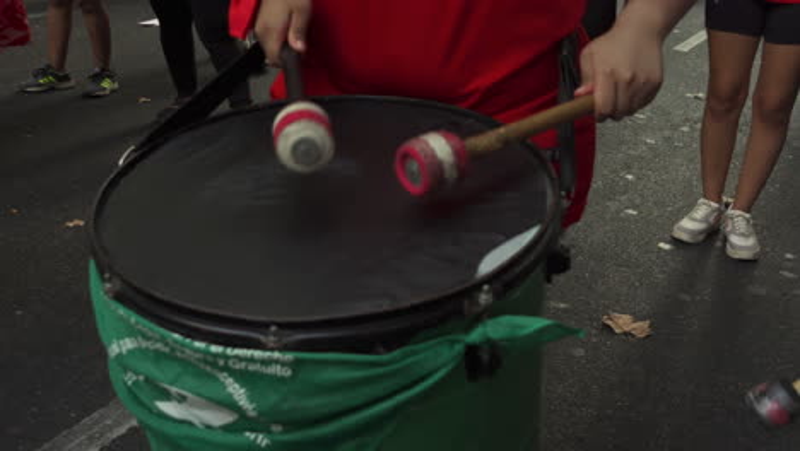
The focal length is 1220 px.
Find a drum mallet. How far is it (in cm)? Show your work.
Position in the image: (458, 152)
Edge pixels: (397, 175), (594, 101)
Span in the image = √((594 − 397)² + (175 − 101)²) = 210 px
Physical span ≈ 24.5 cm
Depth = focal length × physical span / span in the image = 1220 × 24.5 / 210 = 142.3 cm
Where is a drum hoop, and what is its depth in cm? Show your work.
Position in the image: (335, 325)
Edge pixels: (106, 284), (544, 257)
Span in the image = √((544 − 106)² + (284 − 257)²) = 439 px
Physical span ≈ 47.4 cm
Depth = focal length × physical span / span in the image = 1220 × 47.4 / 439 = 131.7 cm
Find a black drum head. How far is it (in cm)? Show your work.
Position in the image: (315, 221)
Edge pixels: (93, 231), (554, 200)
Span in the image = √((554 − 93)² + (231 − 200)²) = 462 px
Physical span ≈ 55.7 cm
Depth = focal length × physical span / span in the image = 1220 × 55.7 / 462 = 147.1 cm
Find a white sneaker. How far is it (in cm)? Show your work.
Position in the image: (698, 222)
Edge pixels: (676, 238), (720, 205)
Span in the image = √((720 − 676)² + (238 − 205)²) = 55 px
Physical span ≈ 14.4 cm
Depth = focal length × physical span / span in the image = 1220 × 14.4 / 55 = 319.4 cm
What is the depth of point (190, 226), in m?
1.47
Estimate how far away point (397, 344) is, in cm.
132.2
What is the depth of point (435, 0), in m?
1.65
